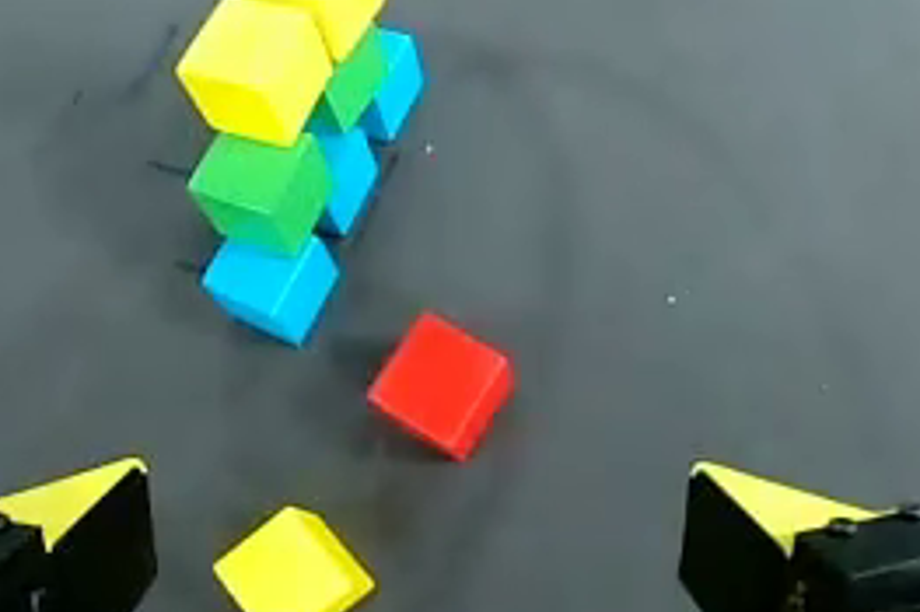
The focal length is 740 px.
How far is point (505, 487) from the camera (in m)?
0.215
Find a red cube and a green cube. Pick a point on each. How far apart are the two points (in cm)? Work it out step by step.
Red cube: at (439, 382), depth ≈ 20.7 cm
Green cube: at (260, 190), depth ≈ 21.2 cm
Gap across the image ≈ 7.6 cm
Depth gap = 21.2 - 20.7 = 0.5 cm
Total distance = √(gap across the image² + depth gap²) = √(7.6² + 0.5²) = 7.6 cm
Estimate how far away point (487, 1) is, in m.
0.310
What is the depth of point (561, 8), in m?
0.302
